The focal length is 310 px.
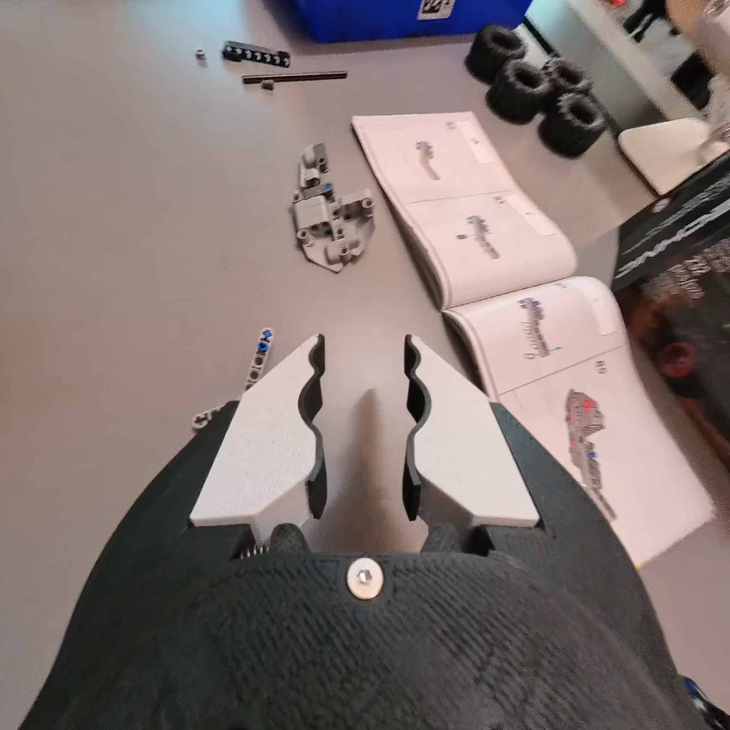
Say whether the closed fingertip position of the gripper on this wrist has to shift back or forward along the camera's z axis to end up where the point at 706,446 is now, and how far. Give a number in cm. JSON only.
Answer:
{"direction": "forward", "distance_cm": 7.2}

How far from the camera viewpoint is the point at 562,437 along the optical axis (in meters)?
0.204

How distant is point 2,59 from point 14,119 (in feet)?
0.203

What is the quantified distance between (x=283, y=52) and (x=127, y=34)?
0.125 meters

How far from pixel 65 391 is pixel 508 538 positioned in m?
0.213

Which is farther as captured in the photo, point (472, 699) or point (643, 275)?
point (643, 275)

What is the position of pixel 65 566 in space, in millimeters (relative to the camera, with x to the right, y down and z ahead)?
(-136, 91, 139)

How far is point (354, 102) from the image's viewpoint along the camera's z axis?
27.8 centimetres

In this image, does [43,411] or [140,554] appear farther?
[43,411]

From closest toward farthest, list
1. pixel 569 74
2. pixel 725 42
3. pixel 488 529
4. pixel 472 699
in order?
pixel 472 699 < pixel 488 529 < pixel 725 42 < pixel 569 74

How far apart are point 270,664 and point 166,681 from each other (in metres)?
0.013

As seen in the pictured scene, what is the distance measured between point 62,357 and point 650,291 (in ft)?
1.260

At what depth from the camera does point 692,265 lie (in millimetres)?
202

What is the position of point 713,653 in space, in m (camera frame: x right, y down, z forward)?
(0.202, 0.167, 0.177)

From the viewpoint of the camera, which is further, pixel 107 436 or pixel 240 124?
pixel 240 124

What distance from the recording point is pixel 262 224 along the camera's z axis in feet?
0.715

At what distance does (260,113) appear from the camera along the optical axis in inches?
9.92

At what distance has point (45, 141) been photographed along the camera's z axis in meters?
0.207

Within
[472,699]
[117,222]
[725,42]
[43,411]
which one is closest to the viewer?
[472,699]

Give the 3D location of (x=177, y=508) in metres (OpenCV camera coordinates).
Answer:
(-0.039, 0.030, 0.064)

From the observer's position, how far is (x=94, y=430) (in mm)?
158

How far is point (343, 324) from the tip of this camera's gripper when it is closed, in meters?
0.055

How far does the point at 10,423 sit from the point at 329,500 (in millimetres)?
164

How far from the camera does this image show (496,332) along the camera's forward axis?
20.8 centimetres

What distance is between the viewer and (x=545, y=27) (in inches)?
15.34

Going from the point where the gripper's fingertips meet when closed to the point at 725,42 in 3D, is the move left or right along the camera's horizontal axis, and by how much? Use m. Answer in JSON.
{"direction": "right", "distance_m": 0.264}

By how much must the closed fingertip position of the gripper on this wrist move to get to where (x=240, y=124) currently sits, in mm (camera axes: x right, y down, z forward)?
(-99, -178, 92)
